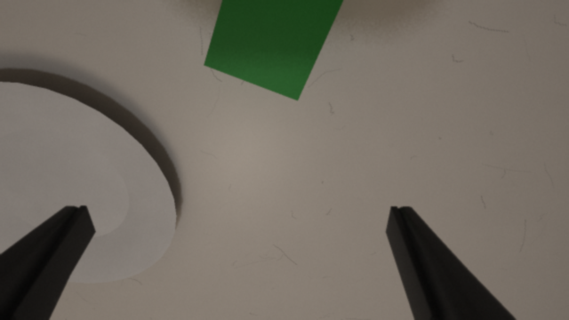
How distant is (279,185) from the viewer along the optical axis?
0.285 meters

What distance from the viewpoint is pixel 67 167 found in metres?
0.276

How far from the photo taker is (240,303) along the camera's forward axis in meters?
0.365

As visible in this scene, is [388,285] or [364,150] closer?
[364,150]

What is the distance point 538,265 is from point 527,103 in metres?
0.163

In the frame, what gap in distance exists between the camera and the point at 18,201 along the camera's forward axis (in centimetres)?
29.5

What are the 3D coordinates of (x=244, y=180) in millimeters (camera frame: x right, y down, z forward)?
(-30, 16, 284)

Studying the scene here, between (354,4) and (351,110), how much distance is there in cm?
6.6

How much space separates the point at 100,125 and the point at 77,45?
5.0 centimetres

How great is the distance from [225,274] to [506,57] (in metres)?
0.274

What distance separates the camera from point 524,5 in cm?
21.1

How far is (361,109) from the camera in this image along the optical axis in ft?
0.817

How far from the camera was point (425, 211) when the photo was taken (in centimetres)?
29.5

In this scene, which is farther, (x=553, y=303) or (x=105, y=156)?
(x=553, y=303)

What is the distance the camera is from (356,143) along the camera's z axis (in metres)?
0.263

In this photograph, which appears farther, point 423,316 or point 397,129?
point 397,129

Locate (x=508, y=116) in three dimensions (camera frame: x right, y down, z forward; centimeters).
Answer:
(14.7, -2.9, 24.9)

